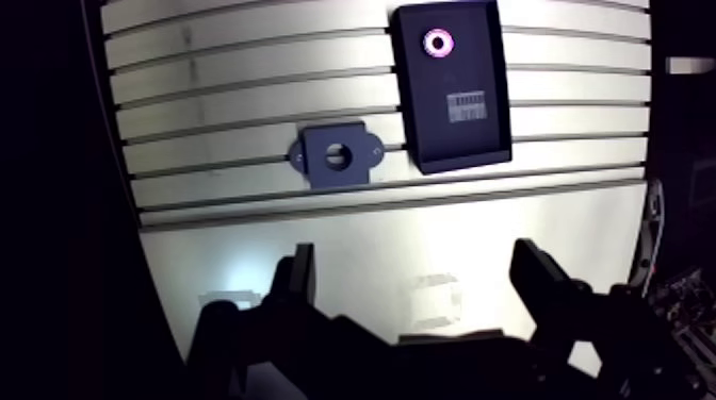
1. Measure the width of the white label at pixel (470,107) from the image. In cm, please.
3.6 centimetres
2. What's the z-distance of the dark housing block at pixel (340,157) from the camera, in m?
0.519 metres
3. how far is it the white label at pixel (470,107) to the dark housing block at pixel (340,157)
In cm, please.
17.9 centimetres
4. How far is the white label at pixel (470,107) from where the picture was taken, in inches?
19.5 inches
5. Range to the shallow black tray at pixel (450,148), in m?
0.513 metres
